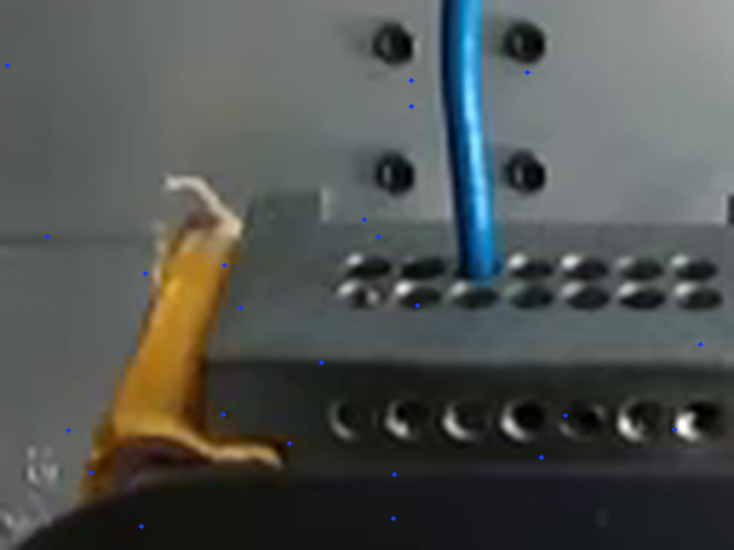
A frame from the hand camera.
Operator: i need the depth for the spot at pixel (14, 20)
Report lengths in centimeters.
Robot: 39.6 cm
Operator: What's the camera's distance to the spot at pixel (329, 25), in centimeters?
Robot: 39.2 cm
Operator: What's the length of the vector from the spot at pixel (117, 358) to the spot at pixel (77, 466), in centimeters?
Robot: 2.9 cm
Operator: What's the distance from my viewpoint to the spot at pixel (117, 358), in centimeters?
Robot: 41.3 cm
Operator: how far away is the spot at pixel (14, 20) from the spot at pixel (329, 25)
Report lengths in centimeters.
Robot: 7.1 cm
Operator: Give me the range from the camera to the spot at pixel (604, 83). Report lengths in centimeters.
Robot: 39.0 cm
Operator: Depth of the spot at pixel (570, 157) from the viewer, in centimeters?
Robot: 39.5 cm
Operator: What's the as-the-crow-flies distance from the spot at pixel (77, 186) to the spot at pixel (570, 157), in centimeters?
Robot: 11.4 cm
